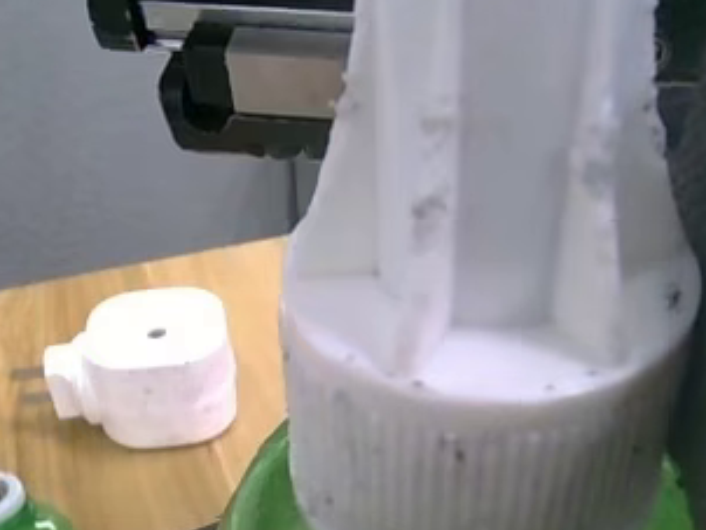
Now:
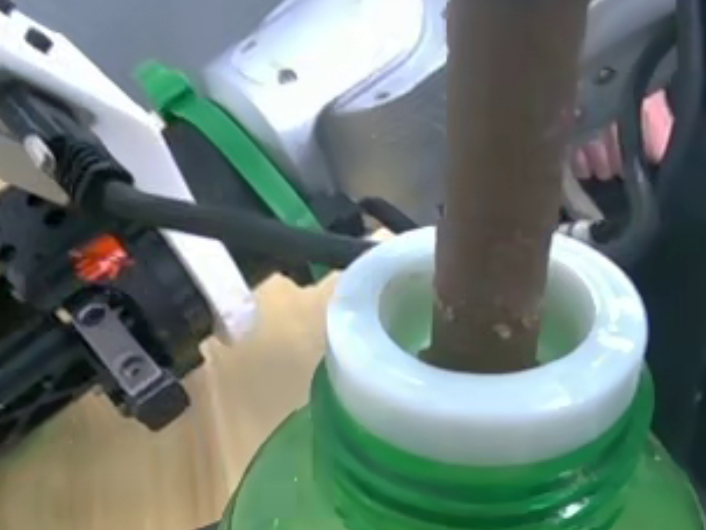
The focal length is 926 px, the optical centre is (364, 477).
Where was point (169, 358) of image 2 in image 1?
out of view
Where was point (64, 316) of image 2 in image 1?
moved
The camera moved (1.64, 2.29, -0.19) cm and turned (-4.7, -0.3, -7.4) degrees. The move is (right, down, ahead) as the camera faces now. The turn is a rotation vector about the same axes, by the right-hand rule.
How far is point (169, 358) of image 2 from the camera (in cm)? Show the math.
In image 1: out of view, so can't triangulate
Estimated depth ≈ 22.2 cm
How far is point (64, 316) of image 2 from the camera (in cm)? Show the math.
In image 1: it moved, so can't triangulate
Estimated depth ≈ 22.2 cm
